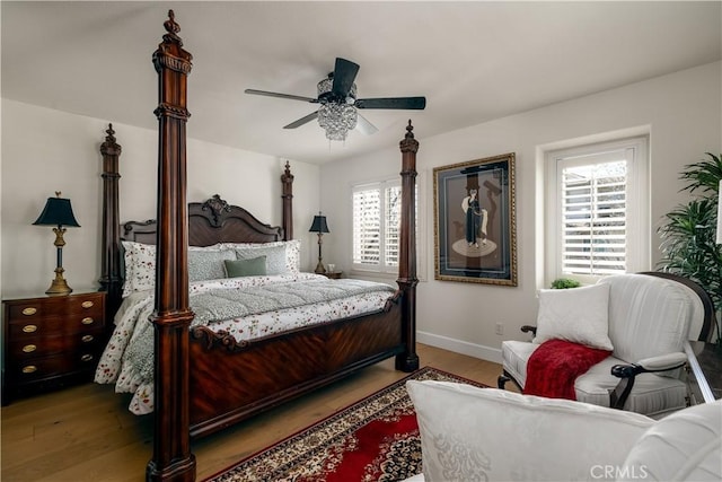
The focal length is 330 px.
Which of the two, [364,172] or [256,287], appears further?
[364,172]

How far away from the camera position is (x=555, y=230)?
3.29 metres

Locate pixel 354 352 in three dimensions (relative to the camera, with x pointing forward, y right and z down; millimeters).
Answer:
(2811, -53, 960)

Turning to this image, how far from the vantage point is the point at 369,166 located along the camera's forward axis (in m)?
4.66

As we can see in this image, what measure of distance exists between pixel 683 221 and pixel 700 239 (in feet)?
0.46

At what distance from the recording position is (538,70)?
2.44 m

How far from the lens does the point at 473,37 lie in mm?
2043

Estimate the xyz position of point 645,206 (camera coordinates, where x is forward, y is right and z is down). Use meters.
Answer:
(2.78, 2.42, -0.30)

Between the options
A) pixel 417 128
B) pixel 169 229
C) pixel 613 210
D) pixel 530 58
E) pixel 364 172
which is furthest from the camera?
pixel 364 172

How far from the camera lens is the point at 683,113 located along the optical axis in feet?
8.03

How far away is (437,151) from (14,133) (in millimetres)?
4128

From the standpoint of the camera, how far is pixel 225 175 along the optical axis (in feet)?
13.9

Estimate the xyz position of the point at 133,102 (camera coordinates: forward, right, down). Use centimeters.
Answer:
(293, -204, -124)

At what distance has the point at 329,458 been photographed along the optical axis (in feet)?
6.23

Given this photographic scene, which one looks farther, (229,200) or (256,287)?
(229,200)

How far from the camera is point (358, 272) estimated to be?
4.89 m

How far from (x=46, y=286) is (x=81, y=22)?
2450 mm

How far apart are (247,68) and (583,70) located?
2.48 m

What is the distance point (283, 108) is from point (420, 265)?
2371 millimetres

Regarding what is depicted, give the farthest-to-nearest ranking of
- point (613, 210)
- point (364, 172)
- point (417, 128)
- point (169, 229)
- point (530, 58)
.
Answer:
point (364, 172)
point (417, 128)
point (613, 210)
point (530, 58)
point (169, 229)

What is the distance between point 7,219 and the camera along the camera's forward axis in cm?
289

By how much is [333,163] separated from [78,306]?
3.57 metres

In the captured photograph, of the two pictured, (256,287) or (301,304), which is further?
(256,287)
